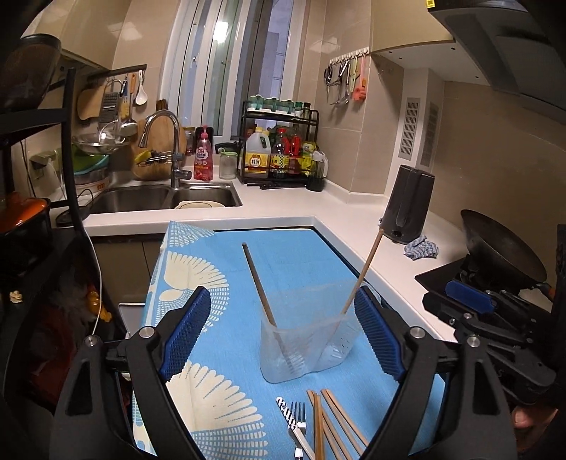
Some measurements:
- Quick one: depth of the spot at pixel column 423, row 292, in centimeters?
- 41.5 centimeters
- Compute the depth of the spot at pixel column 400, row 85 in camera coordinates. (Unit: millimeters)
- 722 millimeters
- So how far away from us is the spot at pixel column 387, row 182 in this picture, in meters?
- 0.939 meters
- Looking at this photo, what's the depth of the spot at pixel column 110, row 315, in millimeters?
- 592 millimeters
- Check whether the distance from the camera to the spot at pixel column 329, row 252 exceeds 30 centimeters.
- yep
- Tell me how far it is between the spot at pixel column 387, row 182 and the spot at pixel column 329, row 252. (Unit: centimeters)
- 55.8 centimeters
